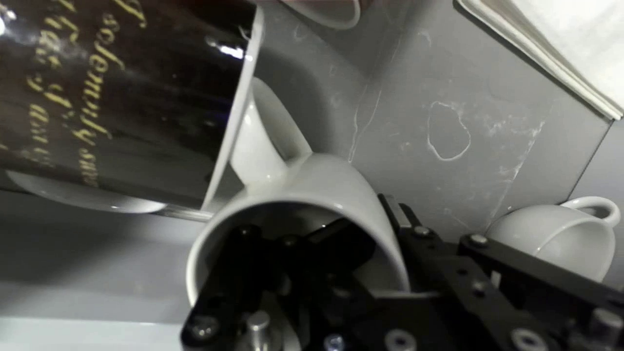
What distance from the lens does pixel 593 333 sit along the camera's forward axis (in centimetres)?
8.5

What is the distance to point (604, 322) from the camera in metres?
0.083

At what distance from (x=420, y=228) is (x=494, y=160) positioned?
17.9 centimetres

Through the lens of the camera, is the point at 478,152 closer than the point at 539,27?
No

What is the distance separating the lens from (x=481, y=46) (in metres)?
0.225

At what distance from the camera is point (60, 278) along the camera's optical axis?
15.0 cm

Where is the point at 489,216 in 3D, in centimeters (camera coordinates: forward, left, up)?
(28.6, -15.7, -3.6)

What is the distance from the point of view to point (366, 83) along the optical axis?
0.690 ft

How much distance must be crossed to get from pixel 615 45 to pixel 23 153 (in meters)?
0.344

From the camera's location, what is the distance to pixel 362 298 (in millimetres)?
87

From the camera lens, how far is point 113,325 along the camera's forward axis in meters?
0.144

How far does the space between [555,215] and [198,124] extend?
0.870 ft

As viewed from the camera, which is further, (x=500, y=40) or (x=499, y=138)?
(x=499, y=138)

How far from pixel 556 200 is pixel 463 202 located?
0.346 ft

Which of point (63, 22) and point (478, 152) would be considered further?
point (478, 152)

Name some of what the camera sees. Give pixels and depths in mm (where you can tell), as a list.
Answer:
- pale mug (336, 180)
- white cup (571, 239): 275 mm

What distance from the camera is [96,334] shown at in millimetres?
142

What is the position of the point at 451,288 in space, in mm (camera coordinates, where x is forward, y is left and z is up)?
(86, -37, -29)
